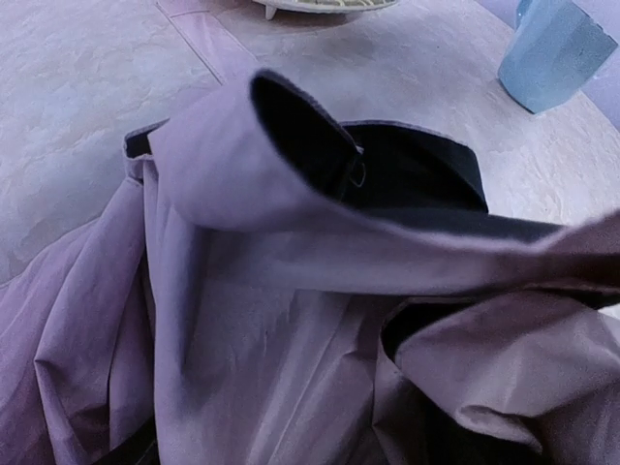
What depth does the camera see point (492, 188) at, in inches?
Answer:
Around 7 inches.
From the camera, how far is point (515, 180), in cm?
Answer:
20 centimetres, roughly.
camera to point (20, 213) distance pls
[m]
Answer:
That's 0.11 metres.
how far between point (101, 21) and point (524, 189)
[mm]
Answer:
approx 313 millimetres
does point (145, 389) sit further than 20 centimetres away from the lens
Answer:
No.
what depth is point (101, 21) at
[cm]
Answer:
17 centimetres.
